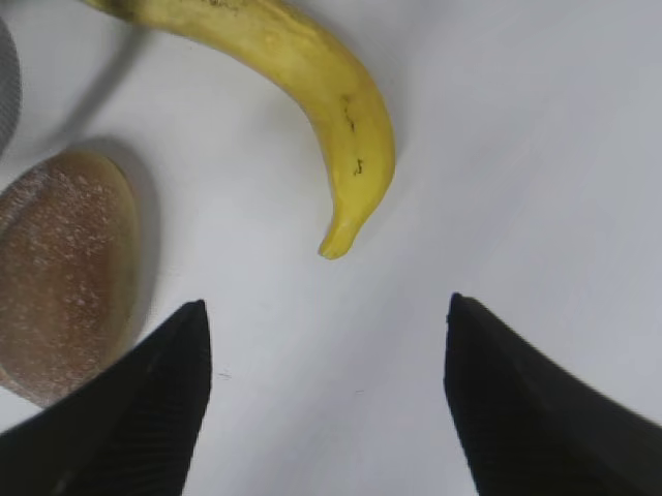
- how far the point at column 294, row 262 from the point at column 525, row 30
Give it in centimetres. Tell me briefly.
- I'd say 20.3 cm.
- Is the point at column 124, row 79 set back farther from the camera than the point at column 612, row 395?
- No.
- From the point at column 435, row 82, how far is the point at column 52, row 130 in centimetres? Tell me briefly.
- The distance is about 22.3 cm.
